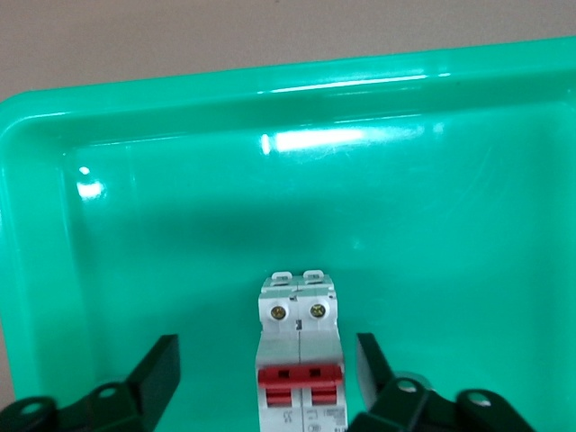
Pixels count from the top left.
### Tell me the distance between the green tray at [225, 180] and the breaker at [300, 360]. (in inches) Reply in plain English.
The segment joining the green tray at [225, 180] and the breaker at [300, 360] has a length of 4.0 inches.

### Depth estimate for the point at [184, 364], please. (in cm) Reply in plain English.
From the viewpoint of this photo, the point at [184, 364] is 20.6 centimeters away.

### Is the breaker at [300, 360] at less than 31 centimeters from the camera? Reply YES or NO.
YES

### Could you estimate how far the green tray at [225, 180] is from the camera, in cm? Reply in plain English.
From the lens, the green tray at [225, 180] is about 19.2 centimeters away.

